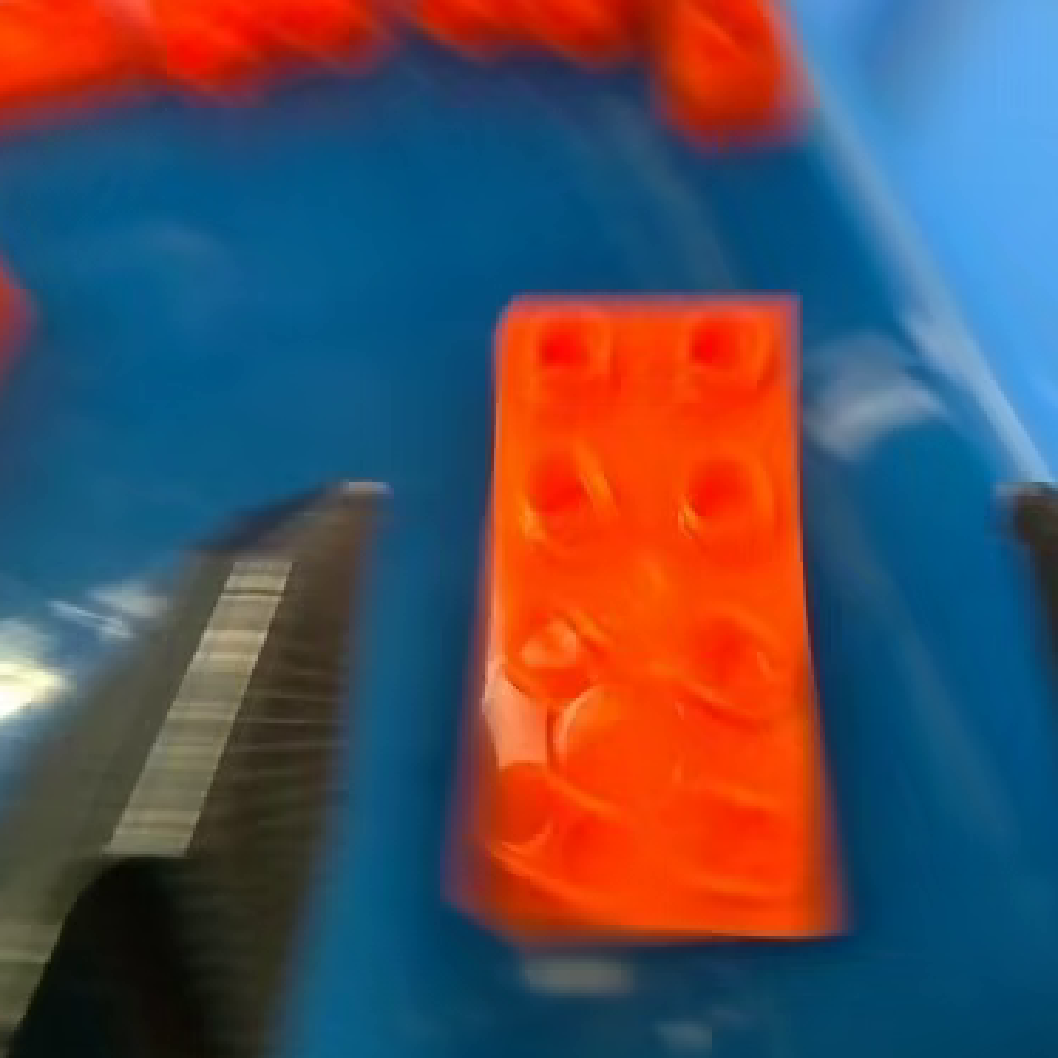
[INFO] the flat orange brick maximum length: 6.4 centimetres
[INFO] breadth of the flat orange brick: 3.1 centimetres
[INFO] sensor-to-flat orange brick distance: 10.8 centimetres
